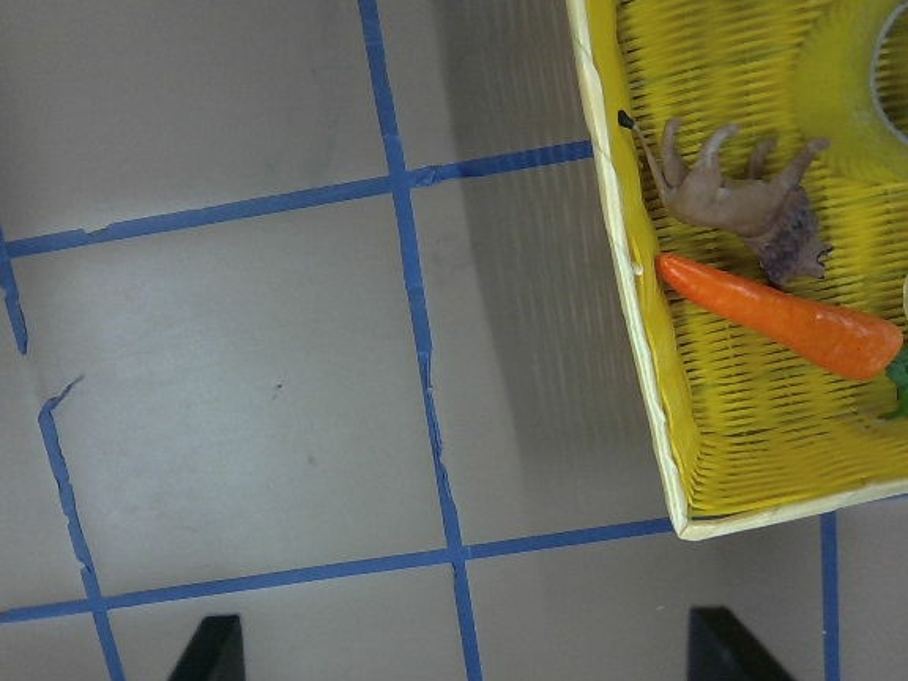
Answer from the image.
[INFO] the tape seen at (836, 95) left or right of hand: right
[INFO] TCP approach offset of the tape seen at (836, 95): 22.3 cm
